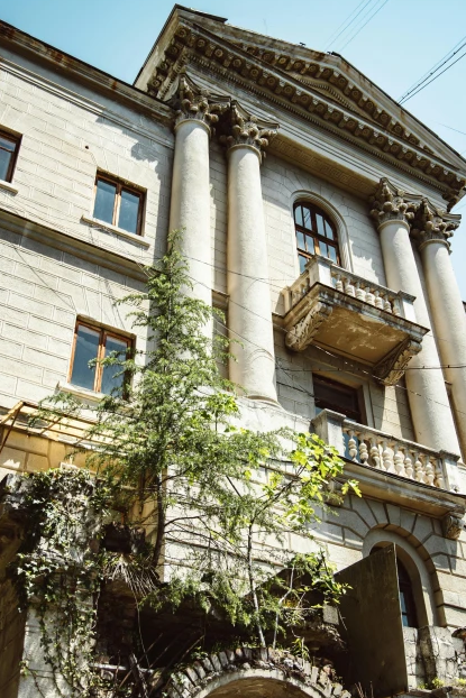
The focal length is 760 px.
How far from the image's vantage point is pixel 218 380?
1170 centimetres

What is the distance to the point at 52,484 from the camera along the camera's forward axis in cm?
805

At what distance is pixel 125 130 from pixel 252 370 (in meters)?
7.15

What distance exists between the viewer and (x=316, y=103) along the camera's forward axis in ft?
72.8

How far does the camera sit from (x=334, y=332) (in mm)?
18054

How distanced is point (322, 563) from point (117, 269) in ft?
26.1

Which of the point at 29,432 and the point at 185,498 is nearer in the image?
the point at 185,498

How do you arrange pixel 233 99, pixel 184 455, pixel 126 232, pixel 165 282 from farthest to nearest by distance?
pixel 233 99 → pixel 126 232 → pixel 165 282 → pixel 184 455

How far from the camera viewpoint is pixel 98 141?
1803cm

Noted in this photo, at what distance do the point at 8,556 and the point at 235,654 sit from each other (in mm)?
2661

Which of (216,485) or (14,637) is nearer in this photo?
(14,637)

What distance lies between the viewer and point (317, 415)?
645 inches

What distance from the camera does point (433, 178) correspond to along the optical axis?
942 inches

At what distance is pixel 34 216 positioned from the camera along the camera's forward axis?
51.0ft

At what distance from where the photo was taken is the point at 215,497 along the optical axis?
10422mm

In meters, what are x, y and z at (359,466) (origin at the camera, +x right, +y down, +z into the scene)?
(2.49, 2.30, 14.86)

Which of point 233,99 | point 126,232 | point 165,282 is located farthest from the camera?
point 233,99

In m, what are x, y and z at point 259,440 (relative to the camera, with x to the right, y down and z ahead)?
(0.40, 1.34, 11.17)

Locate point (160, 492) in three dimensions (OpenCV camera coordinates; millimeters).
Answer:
(-983, 1931, 10271)

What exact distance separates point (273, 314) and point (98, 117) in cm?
635

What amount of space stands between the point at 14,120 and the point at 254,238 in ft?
19.4

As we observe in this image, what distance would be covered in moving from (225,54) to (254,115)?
1810 millimetres
